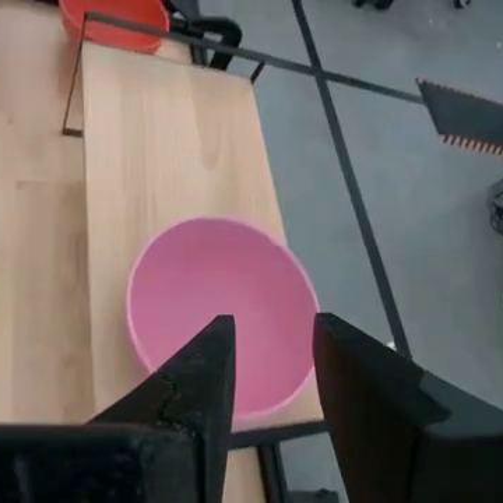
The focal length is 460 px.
Left/right offset of the round pink plastic bowl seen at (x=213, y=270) with respect to the end effector, in centimeters?
left by 2 cm
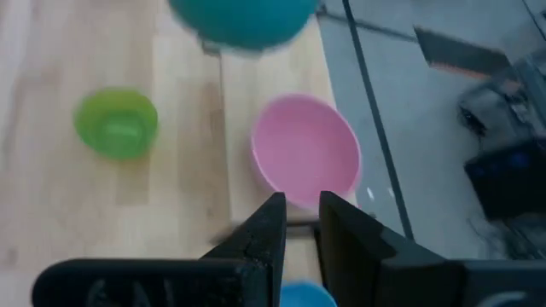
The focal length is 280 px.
Left/right offset of the blue bowl seen at (x=302, y=293) with respect to the end effector, in centimeters?
right by 4 cm
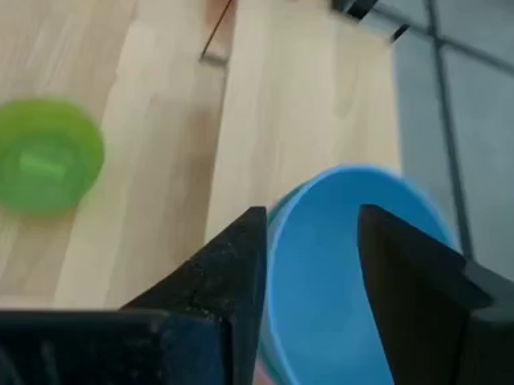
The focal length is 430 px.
Left/right offset of the green bowl seen at (x=35, y=148) with respect to the end effector, in centimeters?
left by 25 cm
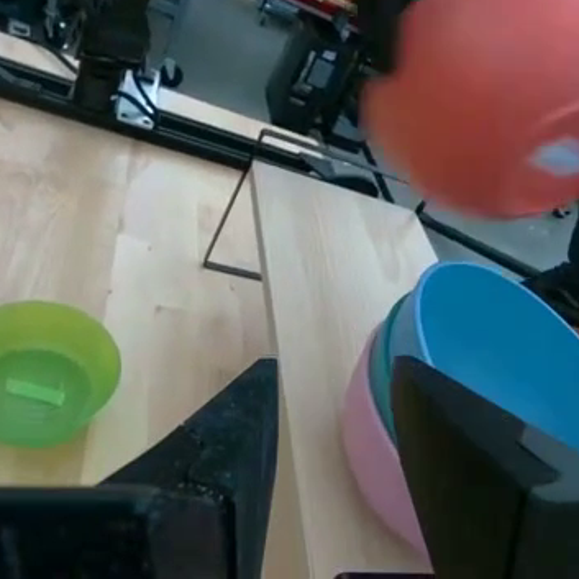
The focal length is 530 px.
Left/right offset of the blue bowl seen at (x=473, y=325) with respect to the end effector, in centimeters?
right by 11 cm
